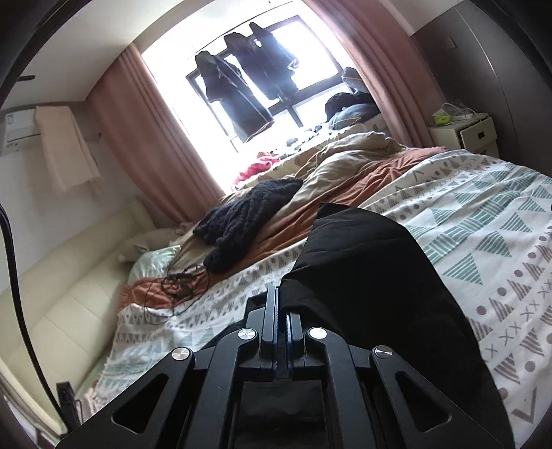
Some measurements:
Report the depth value at pixel (x=239, y=274). Answer in cm. Tell me briefly.
Pixel (x=239, y=274) lies at roughly 66.2cm from the camera.

Report the depth value at pixel (x=288, y=56). Answer in cm. Tell me briefly.
Pixel (x=288, y=56) lies at roughly 136.4cm from the camera.

Report the depth value at pixel (x=249, y=259). Answer in cm. Tell me briefly.
Pixel (x=249, y=259) lies at roughly 73.2cm from the camera.

